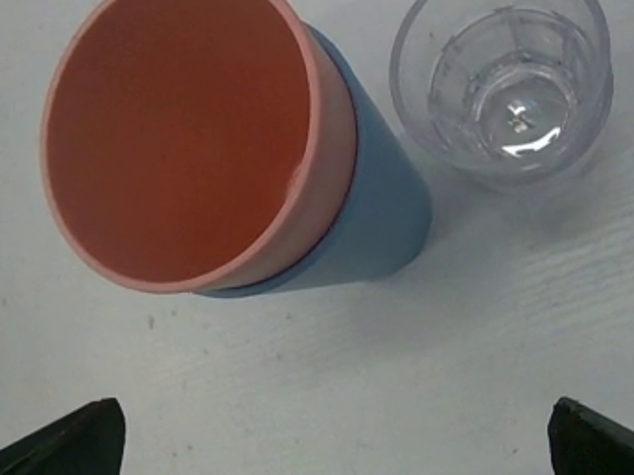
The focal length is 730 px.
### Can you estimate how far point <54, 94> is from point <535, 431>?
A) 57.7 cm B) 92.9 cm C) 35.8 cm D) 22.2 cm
D

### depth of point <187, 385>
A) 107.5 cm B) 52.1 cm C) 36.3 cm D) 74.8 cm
C

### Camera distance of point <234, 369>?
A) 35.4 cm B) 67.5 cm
A

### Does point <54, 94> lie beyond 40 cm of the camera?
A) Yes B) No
B

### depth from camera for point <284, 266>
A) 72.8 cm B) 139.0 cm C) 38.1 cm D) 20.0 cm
D

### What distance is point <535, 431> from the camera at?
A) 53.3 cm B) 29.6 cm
B

